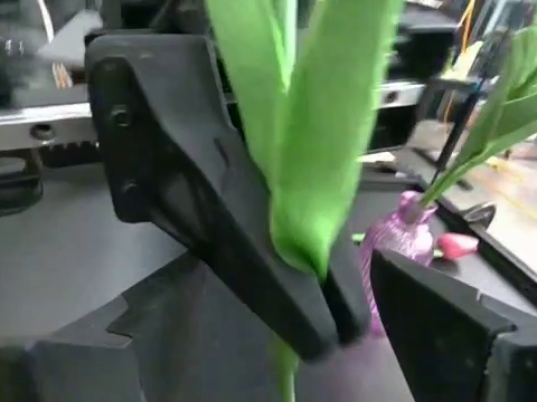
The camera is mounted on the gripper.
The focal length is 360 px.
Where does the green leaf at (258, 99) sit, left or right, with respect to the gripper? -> Should be left.
